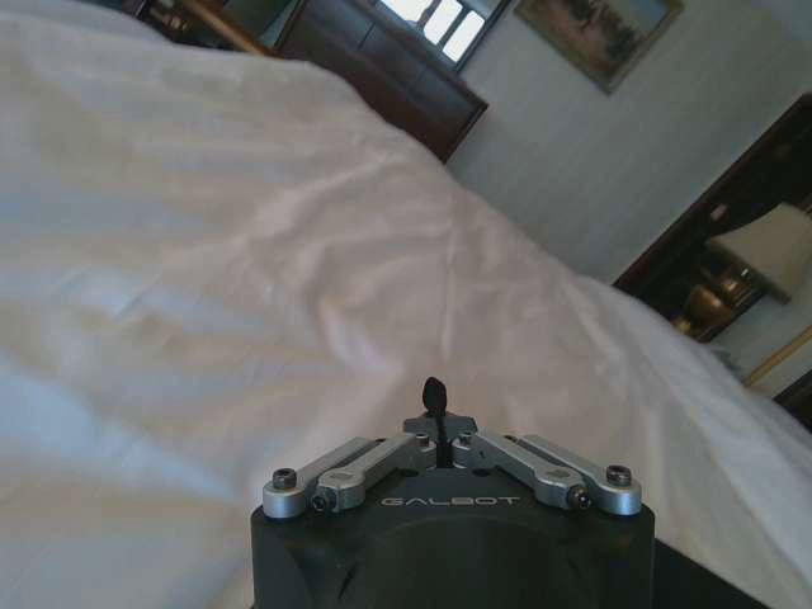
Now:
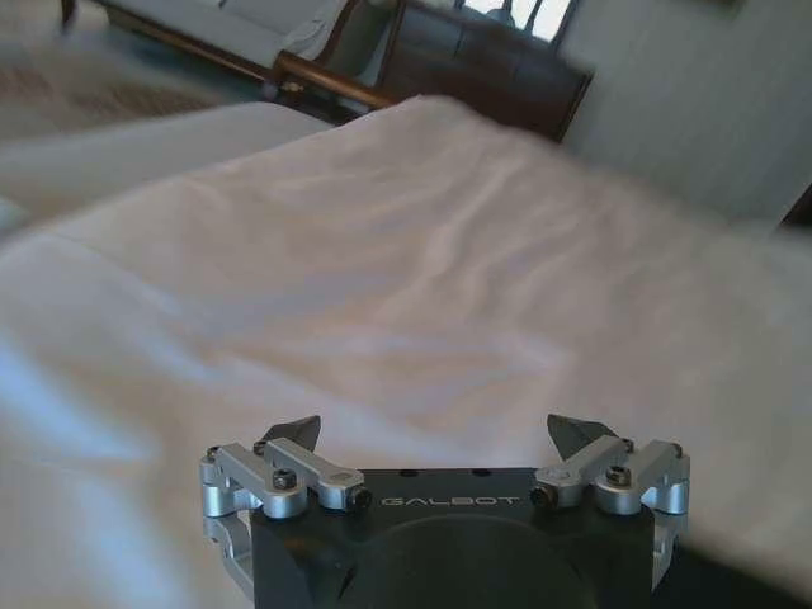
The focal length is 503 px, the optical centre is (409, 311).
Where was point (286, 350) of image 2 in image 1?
out of view
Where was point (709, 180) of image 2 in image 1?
[568, 231]
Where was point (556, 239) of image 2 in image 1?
[420, 238]
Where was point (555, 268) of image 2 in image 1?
[411, 266]
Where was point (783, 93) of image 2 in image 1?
[636, 170]
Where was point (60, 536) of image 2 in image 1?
out of view
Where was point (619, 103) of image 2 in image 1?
[505, 140]
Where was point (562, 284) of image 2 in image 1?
[415, 285]
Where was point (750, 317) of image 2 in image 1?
[591, 358]
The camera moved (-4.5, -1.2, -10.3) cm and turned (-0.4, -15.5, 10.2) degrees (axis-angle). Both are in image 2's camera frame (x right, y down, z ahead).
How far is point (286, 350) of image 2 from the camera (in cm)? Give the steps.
Same point in image 1: out of view, so can't triangulate
Depth by eye ≈ 35.2 cm
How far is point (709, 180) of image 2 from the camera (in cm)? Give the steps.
Same point in image 1: (568, 231)
Lens distortion: small
With the camera's turn undone = (568, 231) rotated by (0.4, 15.5, -10.2) degrees = (715, 173)
Shift in y = 173 - 180 = -7 px, too small to triangulate
Depth by eye ≈ 321.9 cm
